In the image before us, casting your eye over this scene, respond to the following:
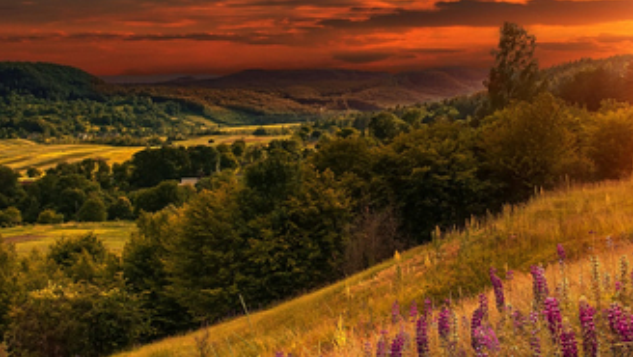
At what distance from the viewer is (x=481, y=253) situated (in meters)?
16.0

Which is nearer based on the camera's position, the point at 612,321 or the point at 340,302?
the point at 612,321

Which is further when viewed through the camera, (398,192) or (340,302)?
(398,192)

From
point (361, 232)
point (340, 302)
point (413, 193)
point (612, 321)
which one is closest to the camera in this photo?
point (612, 321)

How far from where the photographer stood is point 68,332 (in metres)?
47.0

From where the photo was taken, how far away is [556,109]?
133ft

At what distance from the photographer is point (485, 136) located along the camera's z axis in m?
43.1

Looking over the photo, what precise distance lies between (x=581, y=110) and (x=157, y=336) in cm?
4103

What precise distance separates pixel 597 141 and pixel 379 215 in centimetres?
1701

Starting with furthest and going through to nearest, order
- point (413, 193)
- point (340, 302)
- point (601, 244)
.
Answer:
point (413, 193)
point (340, 302)
point (601, 244)

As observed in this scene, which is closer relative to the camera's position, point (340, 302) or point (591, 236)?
point (591, 236)

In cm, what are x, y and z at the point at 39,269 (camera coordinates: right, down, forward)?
(-3012, 997, 6966)

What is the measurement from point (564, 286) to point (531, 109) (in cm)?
3694

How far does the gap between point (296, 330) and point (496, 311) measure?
28.2 ft

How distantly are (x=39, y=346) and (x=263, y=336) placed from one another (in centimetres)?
3698

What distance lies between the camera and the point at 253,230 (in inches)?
1692

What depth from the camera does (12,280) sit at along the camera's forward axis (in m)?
64.2

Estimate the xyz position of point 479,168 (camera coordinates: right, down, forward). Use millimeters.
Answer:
(11617, -664, 42552)

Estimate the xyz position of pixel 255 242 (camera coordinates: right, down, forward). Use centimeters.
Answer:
(-387, 420, 4069)

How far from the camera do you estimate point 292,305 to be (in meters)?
23.3

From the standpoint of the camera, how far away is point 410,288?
49.9 ft

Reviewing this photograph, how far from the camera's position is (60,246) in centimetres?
7949

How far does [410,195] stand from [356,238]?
849cm
